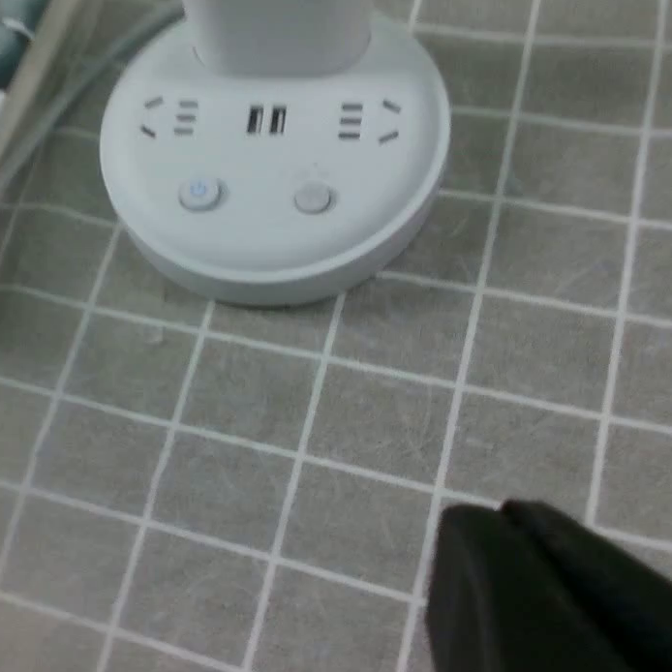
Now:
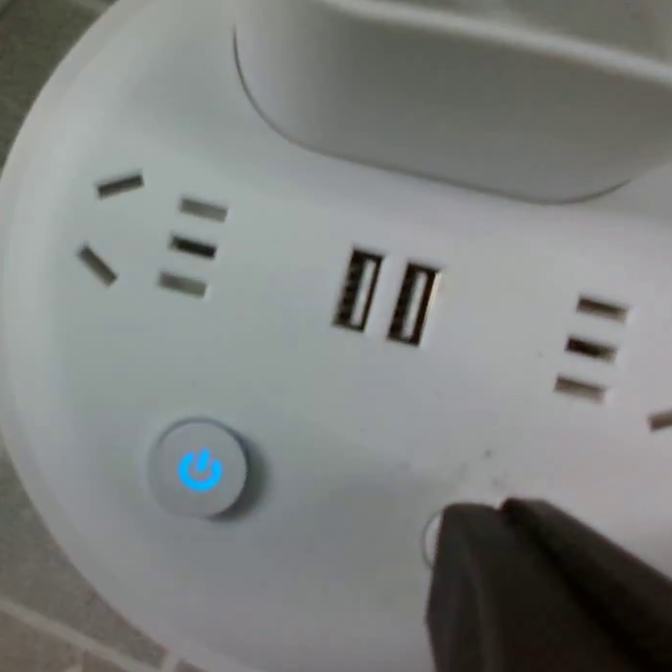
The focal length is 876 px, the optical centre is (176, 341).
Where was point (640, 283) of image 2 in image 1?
[366, 95]
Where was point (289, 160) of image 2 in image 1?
[220, 80]
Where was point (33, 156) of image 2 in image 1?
[118, 101]
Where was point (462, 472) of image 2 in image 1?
[306, 173]
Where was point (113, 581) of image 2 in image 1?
[169, 249]
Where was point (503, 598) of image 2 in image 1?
on the gripper
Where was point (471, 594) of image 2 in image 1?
on the gripper
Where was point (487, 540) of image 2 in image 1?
on the gripper
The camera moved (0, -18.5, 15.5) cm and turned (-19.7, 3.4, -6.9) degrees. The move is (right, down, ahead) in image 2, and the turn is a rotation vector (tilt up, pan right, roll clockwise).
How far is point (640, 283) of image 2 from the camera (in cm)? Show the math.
Same point in image 1: (366, 95)
Lens distortion: small
With the camera's turn undone = (366, 95) rotated by (19.7, -3.4, 6.9) degrees = (392, -246)
Shift in y = -246 − 283 = -529 px
Pixels from centre = -246 − 341 = -587 px
Depth = (focal length × move down − pixels from centre × move ahead) ÷ shift = (876 × (-18.5) − (-587) × 15.5) ÷ (-529) = (-16206 − (-9098.5)) ÷ (-529) = -7107.5 ÷ (-529) = 13.4 cm
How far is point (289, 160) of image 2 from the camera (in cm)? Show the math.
Same point in image 1: (220, 80)
Lens distortion: small
With the camera's turn undone = (220, 80) rotated by (19.7, -3.4, 6.9) degrees = (228, -294)
Shift in y = -294 − 160 = -454 px
Pixels from centre = -294 − 341 = -635 px
Depth = (focal length × move down − pixels from centre × move ahead) ÷ shift = (876 × (-18.5) − (-635) × 15.5) ÷ (-454) = (-16206 − (-9842.5)) ÷ (-454) = -6363.5 ÷ (-454) = 14.0 cm
